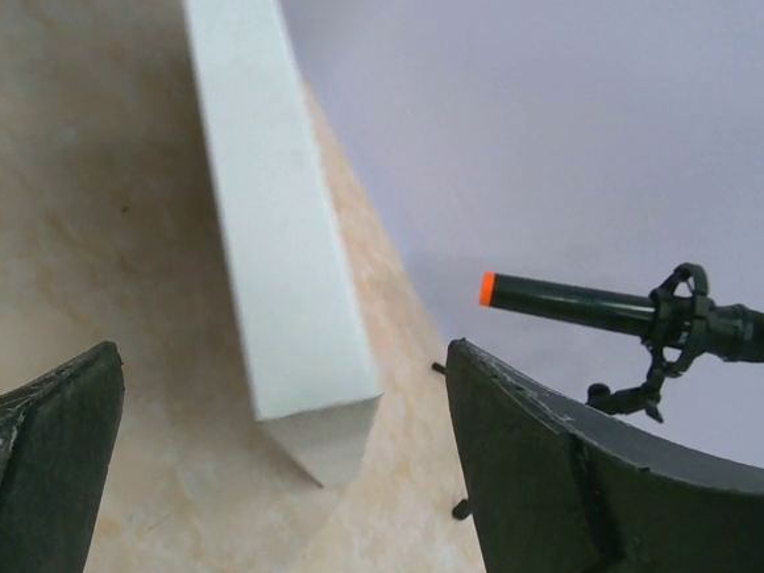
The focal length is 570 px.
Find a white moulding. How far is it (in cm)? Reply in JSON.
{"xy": [306, 344], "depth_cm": 13.0}
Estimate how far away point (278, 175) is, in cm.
14.3
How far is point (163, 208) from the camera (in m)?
0.414
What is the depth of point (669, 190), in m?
0.577
